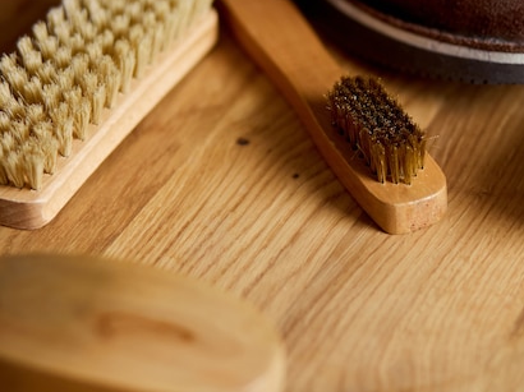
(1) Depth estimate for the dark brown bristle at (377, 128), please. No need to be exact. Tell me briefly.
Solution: The camera is 0.50 m from the dark brown bristle at (377, 128).
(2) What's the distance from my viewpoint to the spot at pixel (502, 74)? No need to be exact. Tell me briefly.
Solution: Estimated at 0.54 m.
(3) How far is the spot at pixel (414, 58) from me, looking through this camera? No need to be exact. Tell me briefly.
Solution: 0.55 m.
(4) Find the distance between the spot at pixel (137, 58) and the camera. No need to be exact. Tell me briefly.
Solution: The spot at pixel (137, 58) sits about 0.54 m away.
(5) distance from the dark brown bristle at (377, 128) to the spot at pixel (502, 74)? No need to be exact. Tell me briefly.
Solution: They're about 0.06 m apart.
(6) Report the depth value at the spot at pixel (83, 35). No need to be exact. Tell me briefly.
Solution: The camera is 0.54 m from the spot at pixel (83, 35).
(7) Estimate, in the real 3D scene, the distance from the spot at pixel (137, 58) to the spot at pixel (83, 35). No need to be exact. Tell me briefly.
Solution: They're about 0.02 m apart.
